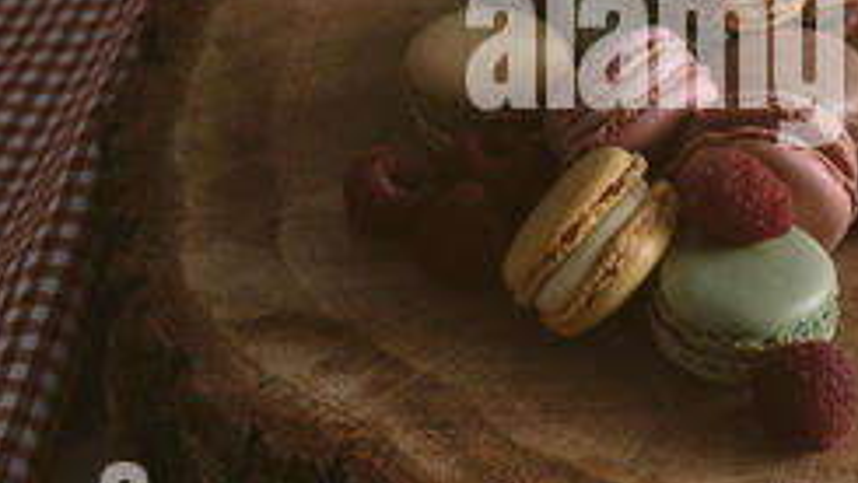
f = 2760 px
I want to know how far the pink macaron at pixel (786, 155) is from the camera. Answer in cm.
approx. 64.9 cm
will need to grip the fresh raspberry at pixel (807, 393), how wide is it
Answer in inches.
approx. 0.9 in
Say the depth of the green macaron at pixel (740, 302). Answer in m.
approx. 0.623 m
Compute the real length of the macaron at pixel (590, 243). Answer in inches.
approx. 1.7 in
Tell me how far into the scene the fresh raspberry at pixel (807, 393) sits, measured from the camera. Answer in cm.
approx. 60.8 cm
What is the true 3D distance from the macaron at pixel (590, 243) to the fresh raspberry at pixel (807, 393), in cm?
approx. 6.3 cm
